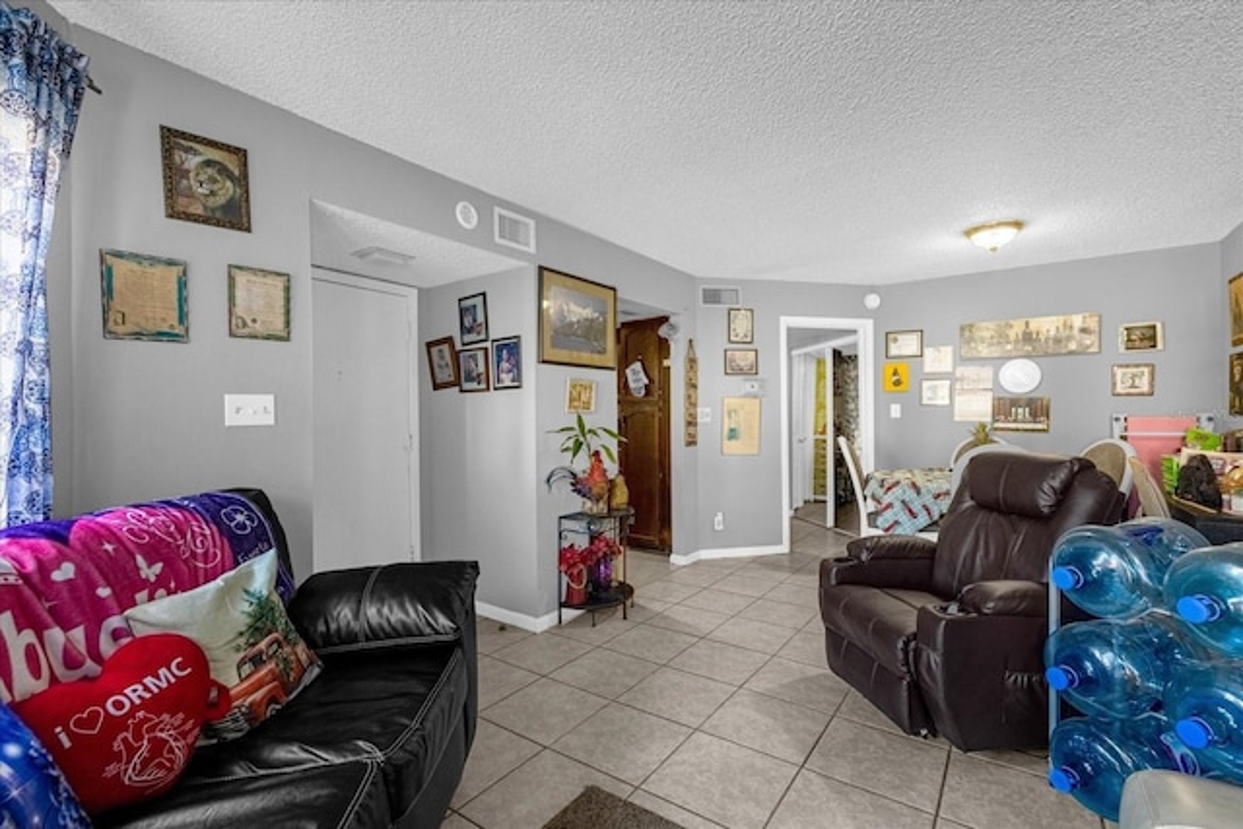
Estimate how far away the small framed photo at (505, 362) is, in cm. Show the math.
Edges: (506, 336), (507, 389)
Actual span: about 32.5 cm
Apparent span = sqrt((507 - 506)^2 + (389 - 336)^2) = 53 px
Focal length: about 550 px
Distance = focal length * actual span / apparent span = 550 * 32.5 / 53 = 337.3 cm
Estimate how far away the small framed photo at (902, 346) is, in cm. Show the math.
Edges: (885, 344), (923, 344)
Actual span: about 35.9 cm
Apparent span = 923 - 885 = 38 px
Distance = focal length * actual span / apparent span = 550 * 35.9 / 38 = 519.6 cm
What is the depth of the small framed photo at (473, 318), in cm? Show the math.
Edges: (472, 294), (474, 344)
Actual span: about 32.6 cm
Apparent span = sqrt((474 - 472)^2 + (344 - 294)^2) = 50 px
Distance = focal length * actual span / apparent span = 550 * 32.6 / 50 = 358.6 cm
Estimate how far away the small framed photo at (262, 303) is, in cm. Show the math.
Edges: (259, 268), (260, 340)
Actual span: about 28.1 cm
Apparent span = sqrt((260 - 259)^2 + (340 - 268)^2) = 72 px
Distance = focal length * actual span / apparent span = 550 * 28.1 / 72 = 214.7 cm
